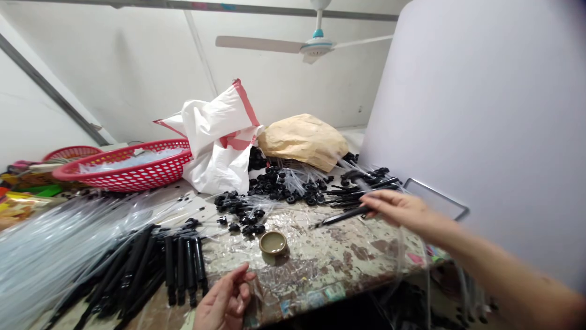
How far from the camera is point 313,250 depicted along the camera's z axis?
0.327 metres

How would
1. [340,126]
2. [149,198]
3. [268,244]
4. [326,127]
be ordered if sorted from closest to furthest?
[268,244] < [149,198] < [326,127] < [340,126]

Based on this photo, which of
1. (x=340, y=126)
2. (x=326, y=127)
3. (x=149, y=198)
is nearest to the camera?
(x=149, y=198)

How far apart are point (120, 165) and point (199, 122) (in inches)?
14.61

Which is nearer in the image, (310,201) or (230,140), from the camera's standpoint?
(310,201)

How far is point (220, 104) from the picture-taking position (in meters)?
0.493

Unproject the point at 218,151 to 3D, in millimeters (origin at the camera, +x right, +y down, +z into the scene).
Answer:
(-255, -63, 496)

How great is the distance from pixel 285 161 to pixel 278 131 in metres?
0.186

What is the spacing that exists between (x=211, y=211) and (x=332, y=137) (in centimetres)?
61.4

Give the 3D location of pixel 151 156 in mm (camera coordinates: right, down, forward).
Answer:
(-660, -54, 655)

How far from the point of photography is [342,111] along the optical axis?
1401 mm

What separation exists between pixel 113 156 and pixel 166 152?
21.2 centimetres

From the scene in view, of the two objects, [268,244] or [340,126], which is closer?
[268,244]

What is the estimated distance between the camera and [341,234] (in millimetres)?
367

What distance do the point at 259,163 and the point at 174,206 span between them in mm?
339

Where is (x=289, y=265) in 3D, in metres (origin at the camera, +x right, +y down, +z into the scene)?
(-0.008, 0.268, 0.298)

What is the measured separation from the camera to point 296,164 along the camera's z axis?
652 mm

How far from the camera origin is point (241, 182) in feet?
1.557

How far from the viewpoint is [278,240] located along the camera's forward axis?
0.332 metres

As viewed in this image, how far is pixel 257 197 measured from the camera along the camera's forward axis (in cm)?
45.3

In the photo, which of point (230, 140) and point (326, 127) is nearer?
point (230, 140)

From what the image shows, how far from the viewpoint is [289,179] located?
21.35 inches

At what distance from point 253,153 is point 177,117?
327 mm
